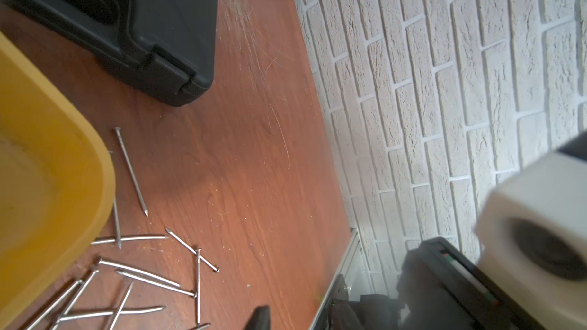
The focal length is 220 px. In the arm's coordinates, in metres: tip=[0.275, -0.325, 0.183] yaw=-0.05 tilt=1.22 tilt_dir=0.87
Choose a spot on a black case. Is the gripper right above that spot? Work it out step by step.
Black case: at (148, 32)
Where the gripper would land: (128, 298)
Gap right in the image ≈ -0.058 m (as if seen from straight overhead; perspective puts the point's pixel right of the landing spot)
Gap up in the image ≈ 0.171 m
Image right, in the arm's axes = (cos(yaw), sin(yaw)) = (cos(-0.05), sin(-0.05)) = (0.999, -0.050)
Image up, in the arm's axes = (-sin(yaw), cos(yaw)) = (0.050, 0.999)
Move = gap right * image right + gap up * image up = -0.058 * (0.999, -0.050) + 0.171 * (0.050, 0.999) = (-0.049, 0.174) m
Target = tip + move = (0.275, -0.325) + (-0.049, 0.174) = (0.226, -0.151) m
Length of the move = sqrt((-0.049)^2 + 0.174^2) = 0.181 m
Lined up (within 0.02 m)? 0.181 >= 0.02, so no
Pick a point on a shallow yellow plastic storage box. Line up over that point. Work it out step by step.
Shallow yellow plastic storage box: at (56, 169)
Where the gripper would land: (128, 298)
Gap right in the image ≈ -0.068 m
Gap up in the image ≈ 0.076 m
Image right, in the arm's axes = (cos(yaw), sin(yaw)) = (cos(-0.05), sin(-0.05)) = (0.999, -0.050)
Image up, in the arm's axes = (-sin(yaw), cos(yaw)) = (0.050, 0.999)
Move = gap right * image right + gap up * image up = -0.068 * (0.999, -0.050) + 0.076 * (0.050, 0.999) = (-0.064, 0.079) m
Target = tip + move = (0.275, -0.325) + (-0.064, 0.079) = (0.211, -0.246) m
Length of the move = sqrt((-0.064)^2 + 0.079^2) = 0.102 m
Lined up before moving (within 0.02 m)? 0.102 >= 0.02, so no
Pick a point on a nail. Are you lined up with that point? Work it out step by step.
Nail: at (116, 129)
Where the gripper would land: (128, 298)
Gap right in the image ≈ -0.042 m
Gap up in the image ≈ 0.126 m
Image right, in the arm's axes = (cos(yaw), sin(yaw)) = (cos(-0.05), sin(-0.05)) = (0.999, -0.050)
Image up, in the arm's axes = (-sin(yaw), cos(yaw)) = (0.050, 0.999)
Move = gap right * image right + gap up * image up = -0.042 * (0.999, -0.050) + 0.126 * (0.050, 0.999) = (-0.036, 0.128) m
Target = tip + move = (0.275, -0.325) + (-0.036, 0.128) = (0.239, -0.197) m
Length of the move = sqrt((-0.036)^2 + 0.128^2) = 0.133 m
Lined up (within 0.02 m)? 0.133 >= 0.02, so no
